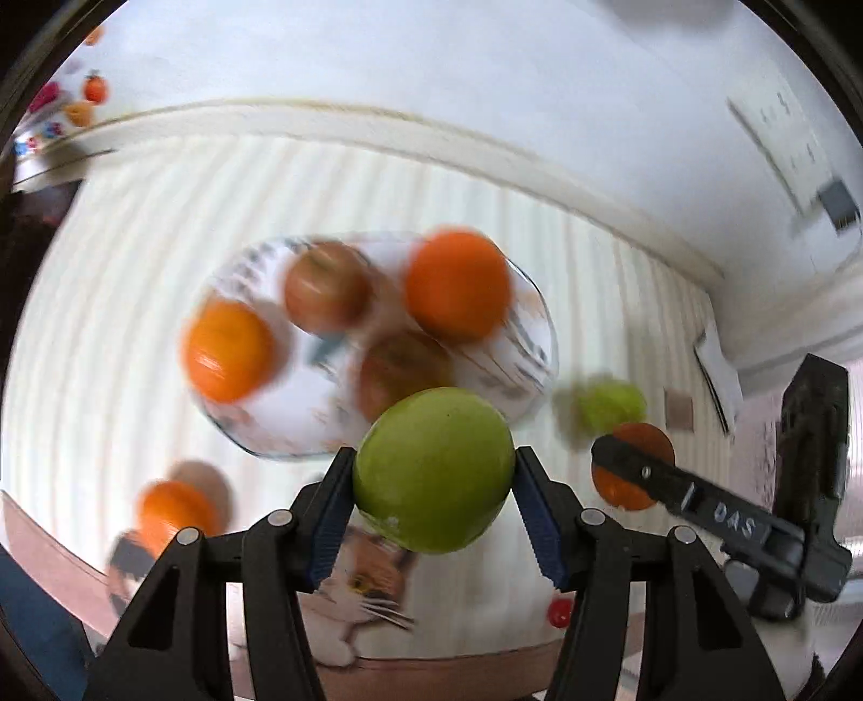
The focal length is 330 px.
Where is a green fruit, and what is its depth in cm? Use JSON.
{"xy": [436, 463], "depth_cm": 10.4}
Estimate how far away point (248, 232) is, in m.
0.243
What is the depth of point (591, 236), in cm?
35.7
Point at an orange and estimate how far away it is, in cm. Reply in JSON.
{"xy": [457, 281], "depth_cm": 19.5}
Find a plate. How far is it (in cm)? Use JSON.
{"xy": [307, 412], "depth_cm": 21.5}
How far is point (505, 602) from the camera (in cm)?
22.2
